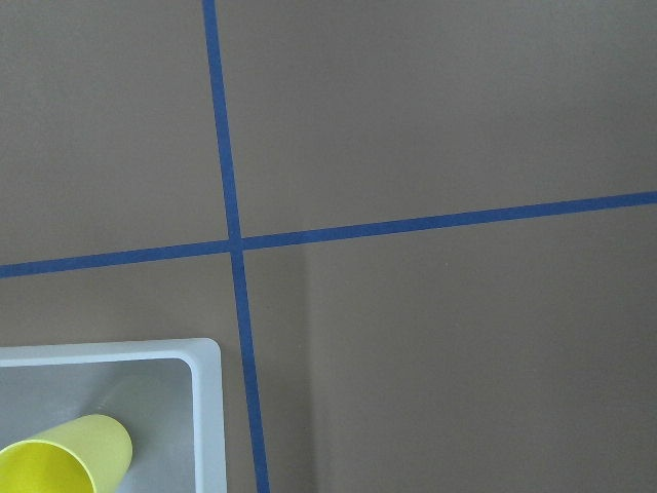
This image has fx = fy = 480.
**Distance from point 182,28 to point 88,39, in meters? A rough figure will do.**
0.08

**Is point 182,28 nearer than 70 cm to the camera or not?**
Yes

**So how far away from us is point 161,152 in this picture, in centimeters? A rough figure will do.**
38

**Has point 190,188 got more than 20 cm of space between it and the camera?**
Yes

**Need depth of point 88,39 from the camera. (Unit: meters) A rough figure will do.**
0.38

